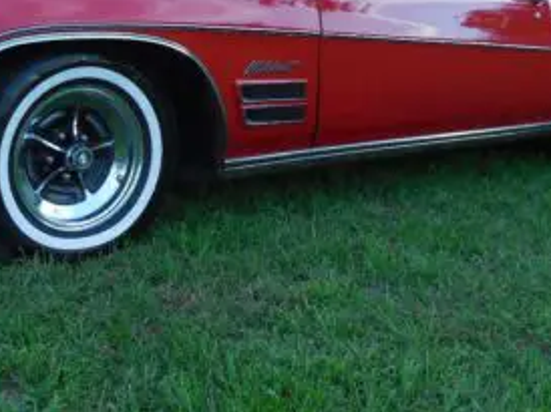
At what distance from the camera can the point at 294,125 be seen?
11.6ft

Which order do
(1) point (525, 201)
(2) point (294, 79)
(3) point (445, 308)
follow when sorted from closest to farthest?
(3) point (445, 308), (2) point (294, 79), (1) point (525, 201)

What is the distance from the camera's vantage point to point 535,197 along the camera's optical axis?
4.35m

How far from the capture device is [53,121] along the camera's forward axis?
3.20 m

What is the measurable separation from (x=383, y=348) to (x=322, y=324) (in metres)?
0.20

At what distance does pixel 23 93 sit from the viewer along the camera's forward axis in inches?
117

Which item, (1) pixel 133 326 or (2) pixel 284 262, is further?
(2) pixel 284 262

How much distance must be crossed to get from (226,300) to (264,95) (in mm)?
870

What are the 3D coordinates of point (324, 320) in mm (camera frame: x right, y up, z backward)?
(134, -312, -2739)

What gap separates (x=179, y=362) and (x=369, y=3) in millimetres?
1791

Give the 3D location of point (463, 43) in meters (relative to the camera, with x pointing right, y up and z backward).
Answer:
(0.78, 0.68, -4.05)

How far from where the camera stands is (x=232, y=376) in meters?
2.37

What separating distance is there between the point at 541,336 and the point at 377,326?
0.45m

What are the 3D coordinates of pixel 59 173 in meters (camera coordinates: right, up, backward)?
(-0.72, 0.11, -3.22)

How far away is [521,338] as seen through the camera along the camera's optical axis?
2761 millimetres

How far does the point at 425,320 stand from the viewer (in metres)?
2.79

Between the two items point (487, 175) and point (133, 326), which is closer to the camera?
point (133, 326)

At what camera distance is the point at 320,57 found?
11.6 feet

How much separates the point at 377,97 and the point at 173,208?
0.91 metres

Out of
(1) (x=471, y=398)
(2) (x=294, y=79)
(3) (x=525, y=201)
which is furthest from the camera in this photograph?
(3) (x=525, y=201)

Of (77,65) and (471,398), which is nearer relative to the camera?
(471,398)

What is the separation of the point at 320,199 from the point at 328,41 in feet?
2.50

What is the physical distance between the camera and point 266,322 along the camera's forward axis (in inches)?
108
